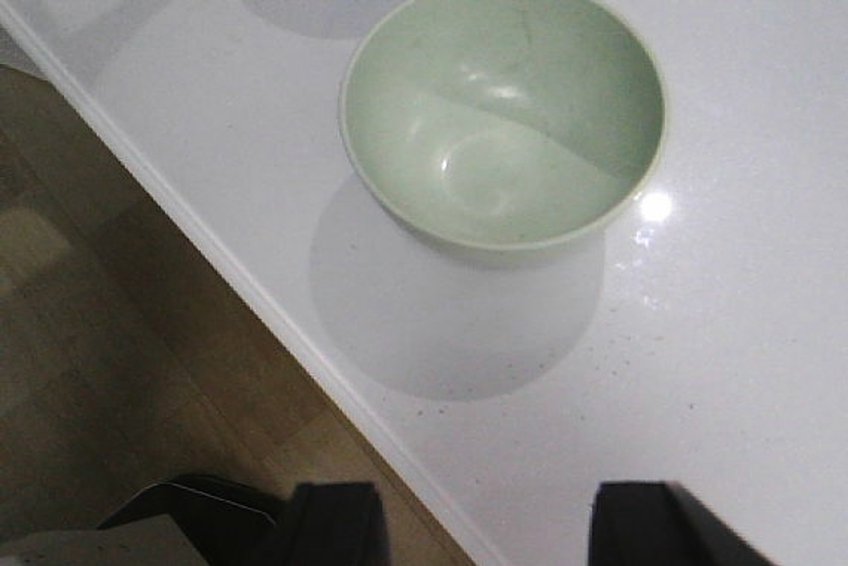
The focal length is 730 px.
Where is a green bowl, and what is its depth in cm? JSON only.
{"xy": [503, 119], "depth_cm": 35.9}
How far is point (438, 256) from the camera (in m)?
0.34
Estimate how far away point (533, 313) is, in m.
0.33
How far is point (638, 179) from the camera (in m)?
0.28
